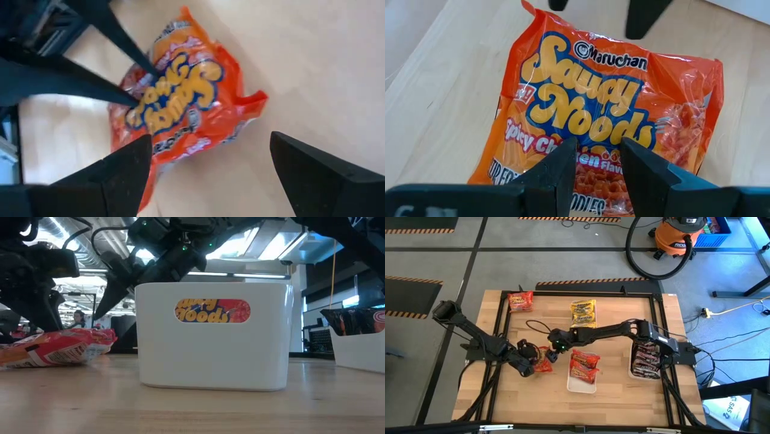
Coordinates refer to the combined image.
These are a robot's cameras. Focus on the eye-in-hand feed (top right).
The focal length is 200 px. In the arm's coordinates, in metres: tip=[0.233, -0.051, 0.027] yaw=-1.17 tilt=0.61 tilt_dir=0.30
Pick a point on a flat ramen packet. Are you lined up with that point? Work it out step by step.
Flat ramen packet: pixel (595, 120)
Going straight down, the gripper lands at: (597, 144)
Offset right in the image ≈ -0.002 m
Offset up in the image ≈ 0.012 m
Image right, in the arm's axes = (cos(yaw), sin(yaw)) = (cos(-1.17), sin(-1.17)) = (0.390, -0.921)
Image up, in the arm's axes = (-sin(yaw), cos(yaw)) = (0.921, 0.390)
Move = offset right · image right + offset up · image up = -0.002 · (0.390, -0.921) + 0.012 · (0.921, 0.390) = (0.010, 0.007) m
Goal = tip + move = (0.233, -0.051) + (0.010, 0.007) = (0.243, -0.044) m
Distance to move = √(0.010² + 0.007²) = 0.012 m
Lined up (within 0.02 m)? 0.012 < 0.02, so yes
